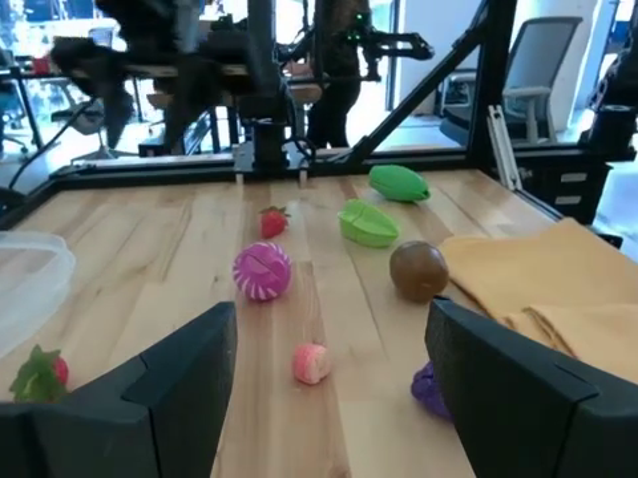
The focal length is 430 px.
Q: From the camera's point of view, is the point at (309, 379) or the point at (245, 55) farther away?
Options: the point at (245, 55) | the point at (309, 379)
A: the point at (245, 55)
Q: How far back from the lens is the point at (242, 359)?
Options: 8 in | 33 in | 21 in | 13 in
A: 13 in
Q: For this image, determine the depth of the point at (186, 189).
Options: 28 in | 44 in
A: 28 in
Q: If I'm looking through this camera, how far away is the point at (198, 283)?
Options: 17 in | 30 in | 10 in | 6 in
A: 17 in
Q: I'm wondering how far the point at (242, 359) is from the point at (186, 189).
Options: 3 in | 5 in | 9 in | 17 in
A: 17 in
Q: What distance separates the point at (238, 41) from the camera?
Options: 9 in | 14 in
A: 14 in
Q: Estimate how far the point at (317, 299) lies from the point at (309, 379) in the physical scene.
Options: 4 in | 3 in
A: 4 in
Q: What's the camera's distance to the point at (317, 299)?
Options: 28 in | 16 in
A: 16 in
